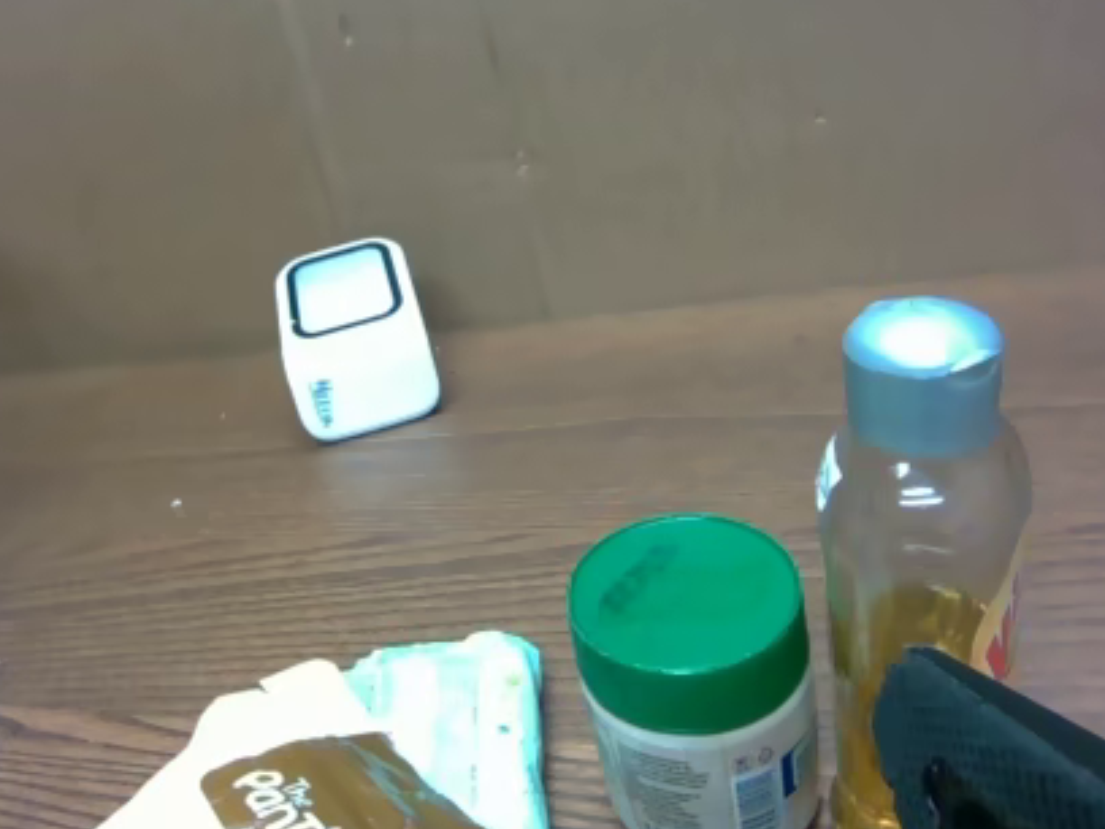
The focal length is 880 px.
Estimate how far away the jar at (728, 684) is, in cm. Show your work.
Actual span ≈ 5.9 cm
Opposite edges: (589, 703), (809, 674)
Apparent span = sqrt((809 - 589)^2 + (703 - 674)^2) = 222 px
Distance = focal length * actual span / apparent span = 880 * 5.9 / 222 = 23.4 cm
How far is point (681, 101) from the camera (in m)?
0.55
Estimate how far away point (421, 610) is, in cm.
39.0
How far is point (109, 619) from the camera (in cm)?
44.0
